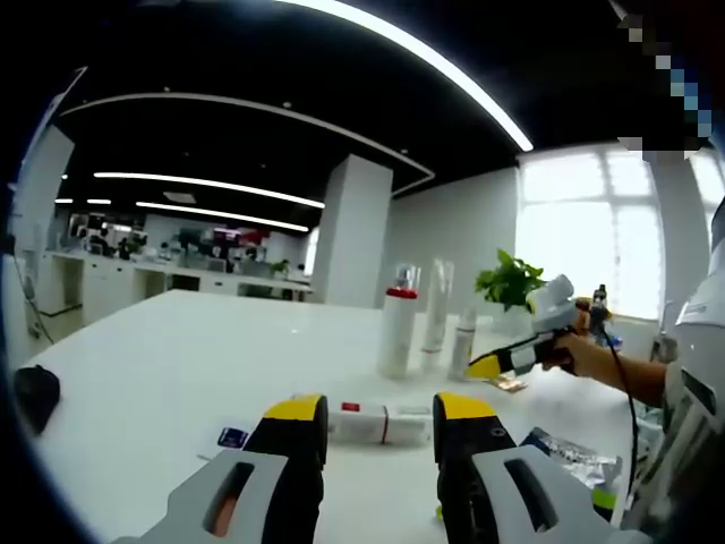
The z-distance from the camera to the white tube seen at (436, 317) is 38.9cm.
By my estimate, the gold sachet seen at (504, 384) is 32.5cm from the camera.
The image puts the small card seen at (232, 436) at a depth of 13.6cm.
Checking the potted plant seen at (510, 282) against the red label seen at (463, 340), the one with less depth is the red label.
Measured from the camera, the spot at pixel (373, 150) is 288.3cm away.
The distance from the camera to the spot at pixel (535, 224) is 210.1cm.
